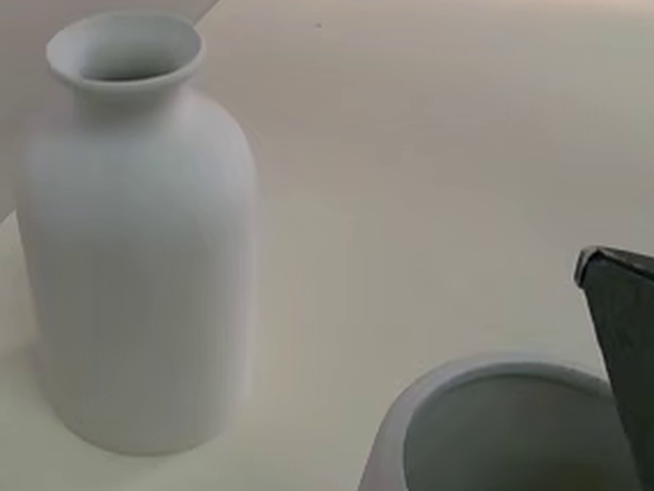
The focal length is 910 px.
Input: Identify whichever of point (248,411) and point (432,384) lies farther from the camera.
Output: point (248,411)
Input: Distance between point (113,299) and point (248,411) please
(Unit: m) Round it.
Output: 0.08
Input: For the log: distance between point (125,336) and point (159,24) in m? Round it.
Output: 0.10
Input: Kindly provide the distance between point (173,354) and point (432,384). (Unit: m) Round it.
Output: 0.14
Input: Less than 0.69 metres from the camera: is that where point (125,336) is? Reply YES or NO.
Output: YES
